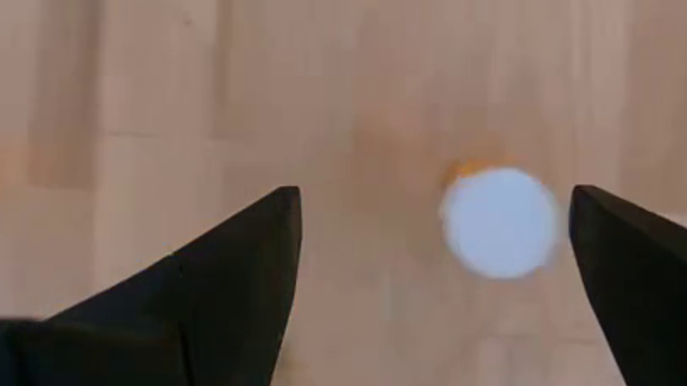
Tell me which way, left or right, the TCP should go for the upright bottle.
right
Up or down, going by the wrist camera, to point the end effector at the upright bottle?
down
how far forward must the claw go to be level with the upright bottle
15 millimetres
